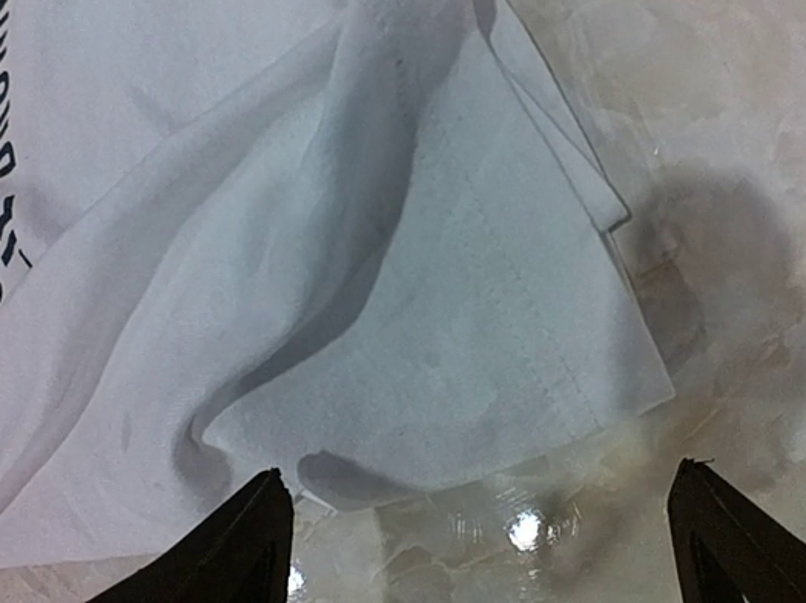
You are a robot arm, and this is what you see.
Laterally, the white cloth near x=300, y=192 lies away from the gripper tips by 1.7 inches left.
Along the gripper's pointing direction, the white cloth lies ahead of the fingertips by 2.1 inches.
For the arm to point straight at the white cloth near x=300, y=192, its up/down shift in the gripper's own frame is 1.7 inches up.
